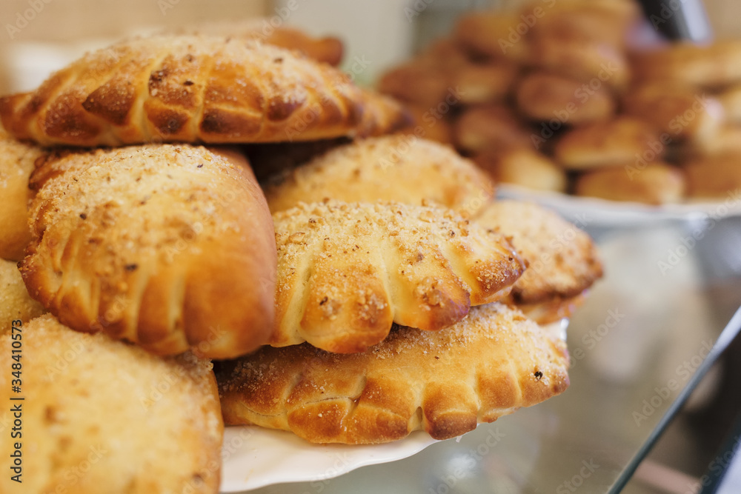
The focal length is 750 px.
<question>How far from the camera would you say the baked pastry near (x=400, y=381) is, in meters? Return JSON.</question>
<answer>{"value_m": 0.246}</answer>
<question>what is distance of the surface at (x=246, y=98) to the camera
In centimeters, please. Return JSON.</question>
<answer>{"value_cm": 27.5}</answer>
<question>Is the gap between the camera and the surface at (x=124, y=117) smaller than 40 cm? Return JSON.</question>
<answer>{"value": true}</answer>
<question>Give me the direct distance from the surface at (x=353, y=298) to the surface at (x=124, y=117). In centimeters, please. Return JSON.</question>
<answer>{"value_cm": 10.9}</answer>
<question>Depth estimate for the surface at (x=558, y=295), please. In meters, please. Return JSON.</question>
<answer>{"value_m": 0.311}</answer>
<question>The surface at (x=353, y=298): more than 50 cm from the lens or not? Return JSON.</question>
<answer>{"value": false}</answer>
